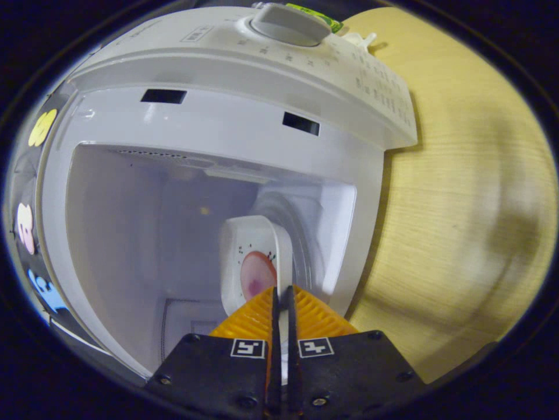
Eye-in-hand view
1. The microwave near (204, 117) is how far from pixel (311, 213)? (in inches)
The real-world distance between pixel (311, 213) and the microwave near (204, 117) is approximately 4.9 inches.
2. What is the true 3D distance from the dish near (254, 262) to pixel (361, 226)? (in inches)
distance from the dish near (254, 262) to pixel (361, 226) is roughly 4.7 inches
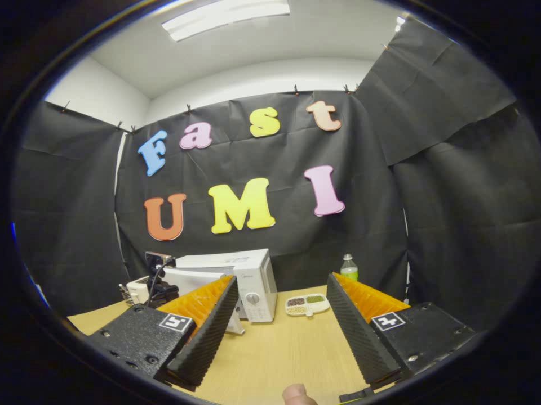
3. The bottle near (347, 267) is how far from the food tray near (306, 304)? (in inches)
The real-world distance between the food tray near (306, 304) and the bottle near (347, 267) is approximately 9.0 inches.
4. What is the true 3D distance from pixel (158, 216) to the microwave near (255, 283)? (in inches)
distance from pixel (158, 216) to the microwave near (255, 283) is roughly 34.2 inches
